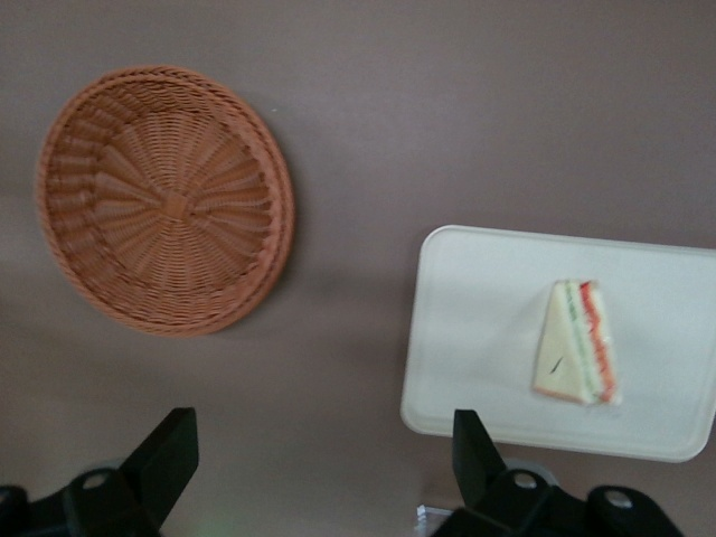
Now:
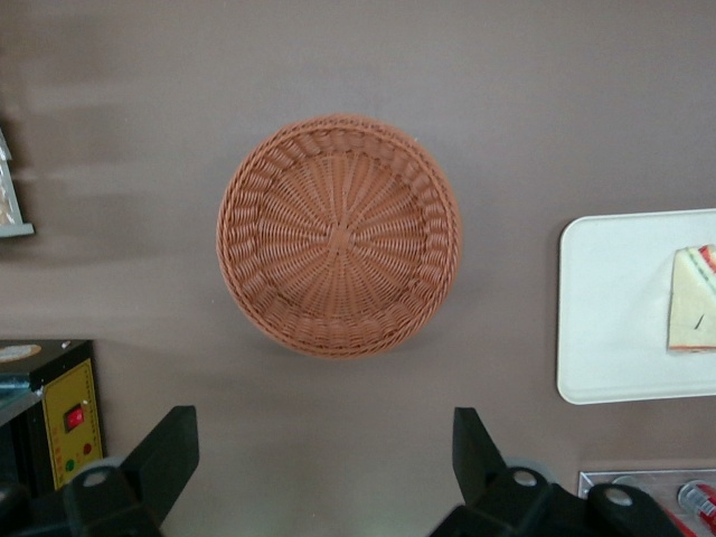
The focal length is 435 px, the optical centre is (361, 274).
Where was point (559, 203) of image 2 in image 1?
[427, 205]
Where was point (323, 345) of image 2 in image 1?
[142, 317]
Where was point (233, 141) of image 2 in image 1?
[80, 83]
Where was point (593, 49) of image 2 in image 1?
[484, 36]
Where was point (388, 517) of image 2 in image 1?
[211, 512]
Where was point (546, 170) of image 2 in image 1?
[416, 166]
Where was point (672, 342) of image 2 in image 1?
[536, 383]
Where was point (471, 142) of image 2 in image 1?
[335, 122]
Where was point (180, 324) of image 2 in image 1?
[14, 271]
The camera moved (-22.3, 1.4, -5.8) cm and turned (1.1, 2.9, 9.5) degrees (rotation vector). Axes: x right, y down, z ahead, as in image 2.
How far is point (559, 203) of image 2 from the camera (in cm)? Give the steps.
In image 1: (427, 205)
Lens distortion: small
With the camera's turn undone = (427, 205) rotated by (-1.1, -2.9, -9.5) degrees = (393, 206)
Disparity in x = 393 − 559 = -166 px
Pixels from centre = 393 − 361 = 32 px
Depth = (focal length × move right − pixels from centre × move ahead) / disparity = (435 × (-22.3) − 32 × (-5.8)) / (-166) = (-9700.5 − (-185.6)) / (-166) = -9514.9 / (-166) = 57.3 cm
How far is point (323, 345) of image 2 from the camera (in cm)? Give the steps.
In image 1: (142, 317)
Lens distortion: small
With the camera's turn undone = (142, 317) rotated by (-1.1, -2.9, -9.5) degrees = (124, 365)
Disparity in x = 124 − 323 = -199 px
Pixels from centre = 124 − 361 = -237 px
Depth = (focal length × move right − pixels from centre × move ahead) / disparity = (435 × (-22.3) − (-237) × (-5.8)) / (-199) = (-9700.5 − 1374.6) / (-199) = -11075.1 / (-199) = 55.7 cm
